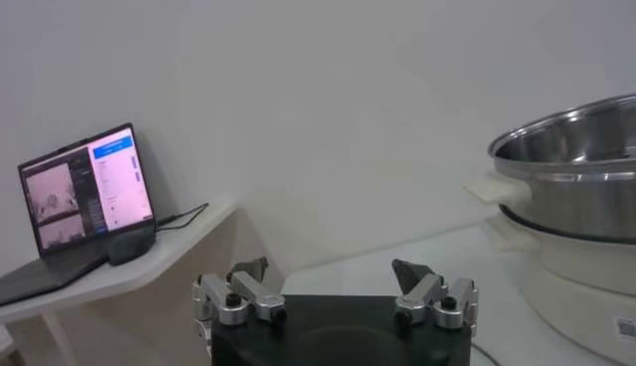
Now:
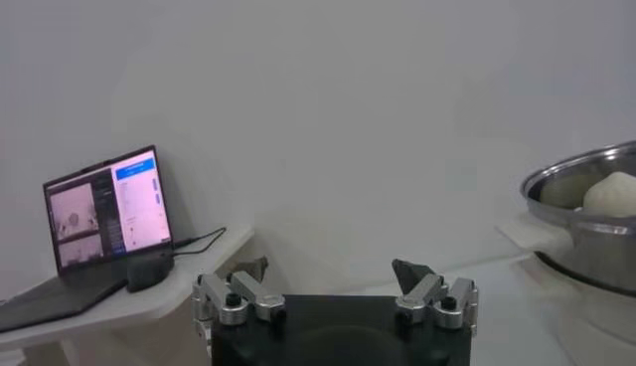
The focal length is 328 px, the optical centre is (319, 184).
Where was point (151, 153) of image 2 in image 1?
[128, 131]
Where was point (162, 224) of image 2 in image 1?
[143, 202]
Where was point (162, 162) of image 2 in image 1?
[140, 139]
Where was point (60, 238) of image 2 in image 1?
[39, 220]
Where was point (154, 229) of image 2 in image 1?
[136, 207]
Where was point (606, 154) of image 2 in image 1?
[569, 116]
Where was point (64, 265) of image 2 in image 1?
[45, 247]
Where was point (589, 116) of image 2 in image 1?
[558, 83]
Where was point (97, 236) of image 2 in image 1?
[78, 216]
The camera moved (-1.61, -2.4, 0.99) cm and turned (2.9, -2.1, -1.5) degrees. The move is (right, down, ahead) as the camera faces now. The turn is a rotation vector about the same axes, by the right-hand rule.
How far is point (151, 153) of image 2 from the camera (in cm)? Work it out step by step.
Same point in image 1: (128, 131)
Lens distortion: small
With the camera's turn undone = (128, 131) rotated by (-2.9, 2.1, 1.5) degrees = (146, 144)
Shift in y = 144 - 153 = -9 px, too small to triangulate
Estimated depth ≈ 76.1 cm
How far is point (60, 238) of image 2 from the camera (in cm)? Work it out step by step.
Same point in image 1: (39, 220)
Lens distortion: small
With the camera's turn undone = (39, 220) rotated by (-2.9, 2.1, 1.5) degrees = (57, 229)
Shift in y = 229 - 238 = -9 px, too small to triangulate
Estimated depth ≈ 82.9 cm
